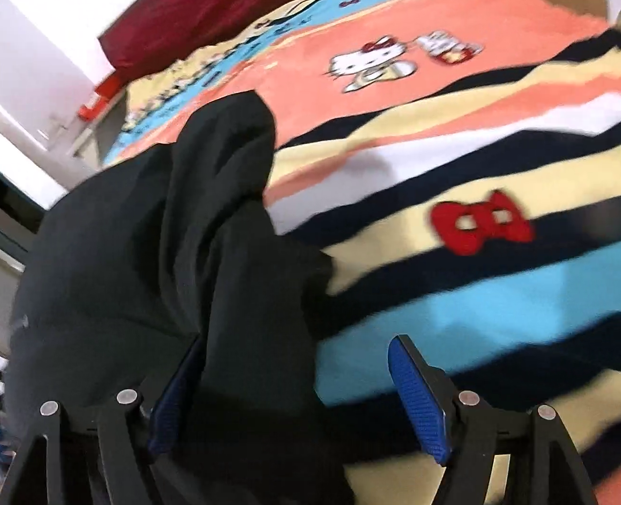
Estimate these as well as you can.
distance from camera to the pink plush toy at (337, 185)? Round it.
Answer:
I don't see a pink plush toy.
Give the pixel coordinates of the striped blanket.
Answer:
(507, 297)
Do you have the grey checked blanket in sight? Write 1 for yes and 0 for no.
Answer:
0
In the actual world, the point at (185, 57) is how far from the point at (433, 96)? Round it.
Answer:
~54 in.
